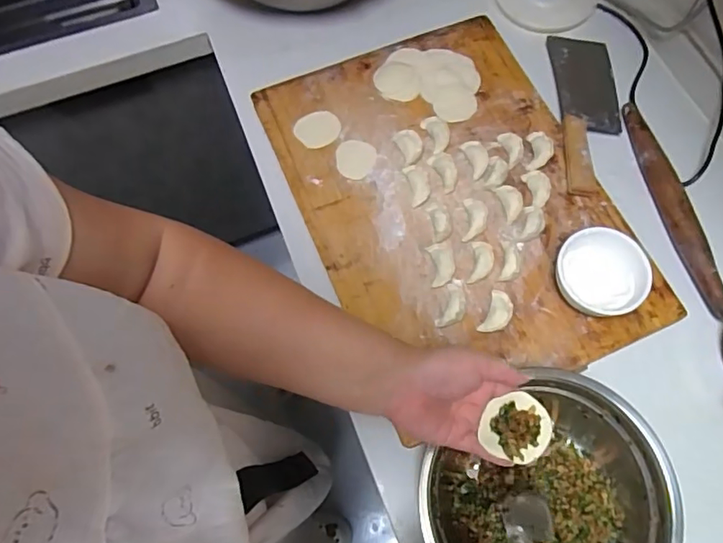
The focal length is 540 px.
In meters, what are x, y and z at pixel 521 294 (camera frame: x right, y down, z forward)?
(0.183, 0.027, 0.600)

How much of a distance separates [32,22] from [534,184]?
1.057 metres

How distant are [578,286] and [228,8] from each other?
25.78 inches

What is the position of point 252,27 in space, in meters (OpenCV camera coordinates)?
(-0.158, -0.359, 0.805)

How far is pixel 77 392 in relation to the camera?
24.6 cm

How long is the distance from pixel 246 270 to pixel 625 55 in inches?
26.10

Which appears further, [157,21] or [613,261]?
[157,21]

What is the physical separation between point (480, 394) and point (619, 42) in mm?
604

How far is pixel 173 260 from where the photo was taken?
36.6cm

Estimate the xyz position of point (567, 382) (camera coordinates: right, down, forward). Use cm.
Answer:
(20.1, 10.8, 51.2)

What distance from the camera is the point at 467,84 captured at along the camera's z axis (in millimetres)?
706

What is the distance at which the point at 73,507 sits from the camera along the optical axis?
0.247 m

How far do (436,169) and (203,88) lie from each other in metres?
0.486

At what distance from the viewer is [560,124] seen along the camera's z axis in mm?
676

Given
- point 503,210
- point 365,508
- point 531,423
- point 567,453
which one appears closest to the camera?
point 531,423

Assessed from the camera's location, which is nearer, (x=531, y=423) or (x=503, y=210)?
(x=531, y=423)

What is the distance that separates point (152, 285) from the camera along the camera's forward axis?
356 mm

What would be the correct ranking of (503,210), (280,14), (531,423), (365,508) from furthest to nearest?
(365,508), (280,14), (503,210), (531,423)

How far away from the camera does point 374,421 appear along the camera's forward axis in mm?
590

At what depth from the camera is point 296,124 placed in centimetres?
70.4

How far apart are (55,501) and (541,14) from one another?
32.25 inches

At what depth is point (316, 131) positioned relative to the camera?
697 mm

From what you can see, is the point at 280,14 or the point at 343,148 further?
the point at 280,14
